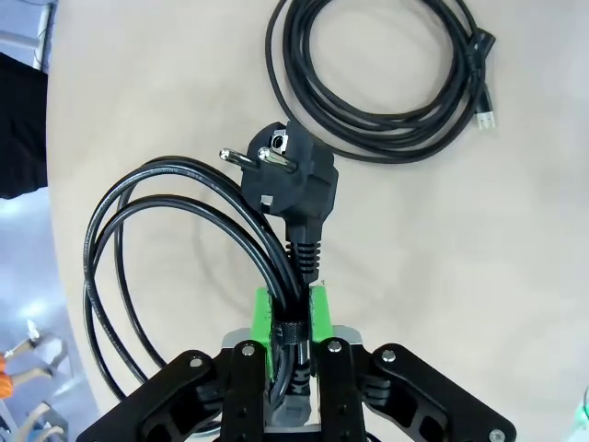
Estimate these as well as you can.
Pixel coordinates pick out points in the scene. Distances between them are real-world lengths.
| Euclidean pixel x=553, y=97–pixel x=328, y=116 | 7.5 in |
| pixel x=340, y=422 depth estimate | 2.9 in |
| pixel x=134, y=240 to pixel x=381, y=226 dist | 8.4 in |
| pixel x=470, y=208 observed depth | 9.0 in |
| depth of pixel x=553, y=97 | 7.8 in |
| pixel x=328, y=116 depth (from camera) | 9.0 in |
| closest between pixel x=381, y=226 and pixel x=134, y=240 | pixel x=381, y=226 |
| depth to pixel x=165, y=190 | 10.5 in |
